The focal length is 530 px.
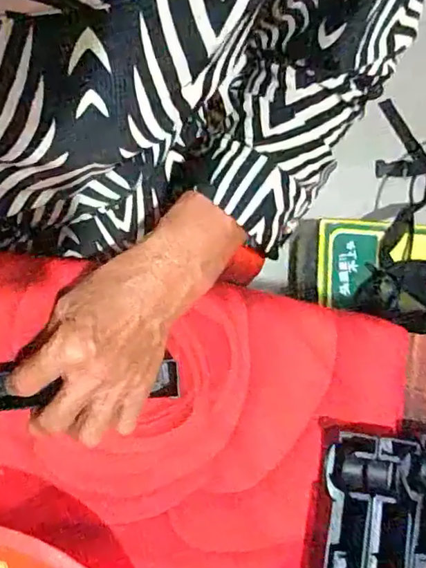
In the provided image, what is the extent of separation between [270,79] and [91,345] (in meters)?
0.196

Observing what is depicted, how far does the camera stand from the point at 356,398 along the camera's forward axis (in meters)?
0.370

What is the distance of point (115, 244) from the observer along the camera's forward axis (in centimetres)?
40.4

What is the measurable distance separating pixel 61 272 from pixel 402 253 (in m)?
0.615

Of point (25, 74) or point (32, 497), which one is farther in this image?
point (32, 497)

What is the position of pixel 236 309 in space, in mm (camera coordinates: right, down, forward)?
(15, 18, 365)

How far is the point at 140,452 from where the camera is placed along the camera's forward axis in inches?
13.69

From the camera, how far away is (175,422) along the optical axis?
35.0 centimetres

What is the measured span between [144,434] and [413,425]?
0.179 m

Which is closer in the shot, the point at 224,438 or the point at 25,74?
the point at 25,74

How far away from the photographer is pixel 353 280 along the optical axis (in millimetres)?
831

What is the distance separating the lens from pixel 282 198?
335 mm

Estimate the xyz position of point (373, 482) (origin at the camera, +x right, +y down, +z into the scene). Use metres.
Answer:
(0.099, 0.125, 0.344)

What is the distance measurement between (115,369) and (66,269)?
104mm

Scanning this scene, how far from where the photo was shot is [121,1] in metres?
0.195

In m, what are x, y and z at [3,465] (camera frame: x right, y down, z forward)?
(-0.141, 0.122, 0.338)

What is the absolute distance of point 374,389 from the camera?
37.2 cm

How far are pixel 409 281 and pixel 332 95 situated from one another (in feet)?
1.828

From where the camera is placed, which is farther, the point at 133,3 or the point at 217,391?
the point at 217,391

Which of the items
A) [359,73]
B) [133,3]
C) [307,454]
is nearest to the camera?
[133,3]

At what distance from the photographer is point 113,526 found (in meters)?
0.338

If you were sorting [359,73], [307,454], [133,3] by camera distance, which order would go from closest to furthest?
[133,3]
[359,73]
[307,454]

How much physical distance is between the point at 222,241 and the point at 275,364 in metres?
0.096
